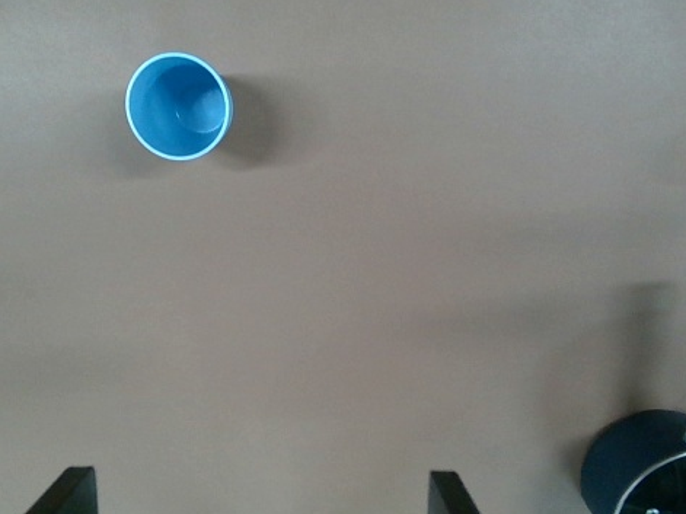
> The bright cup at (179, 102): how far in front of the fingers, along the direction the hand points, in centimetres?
about 38.3 centimeters
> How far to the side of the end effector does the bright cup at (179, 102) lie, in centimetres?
10.2 centimeters to the left
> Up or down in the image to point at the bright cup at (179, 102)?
up
